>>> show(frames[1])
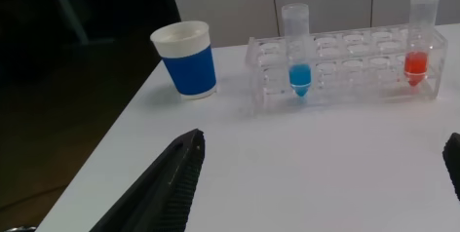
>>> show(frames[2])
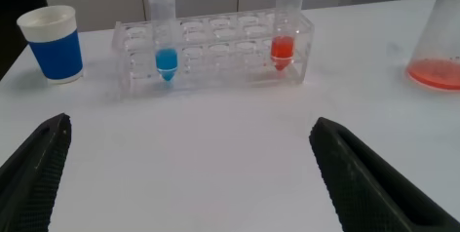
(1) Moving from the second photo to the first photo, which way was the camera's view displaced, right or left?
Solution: left
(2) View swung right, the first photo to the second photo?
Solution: yes
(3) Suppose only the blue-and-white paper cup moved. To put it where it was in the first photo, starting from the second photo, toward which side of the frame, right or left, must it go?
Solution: right
